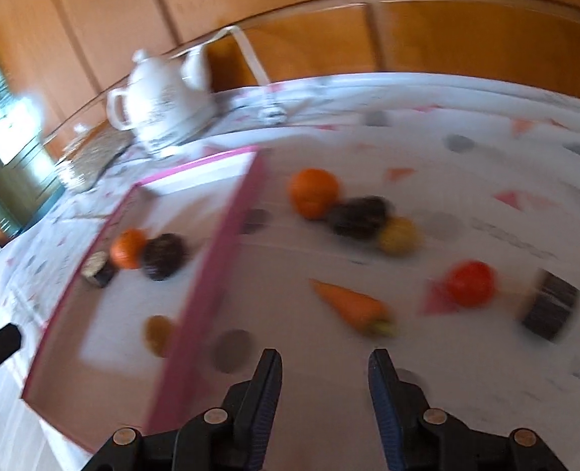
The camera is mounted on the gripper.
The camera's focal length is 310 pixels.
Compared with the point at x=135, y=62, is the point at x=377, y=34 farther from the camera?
no

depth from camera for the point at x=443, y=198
23.0 centimeters

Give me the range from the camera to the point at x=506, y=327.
14.2 centimeters

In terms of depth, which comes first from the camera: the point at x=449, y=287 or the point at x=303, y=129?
the point at x=449, y=287

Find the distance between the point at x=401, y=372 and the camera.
14.5 centimeters

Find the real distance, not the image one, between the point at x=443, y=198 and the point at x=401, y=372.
15.0 centimeters

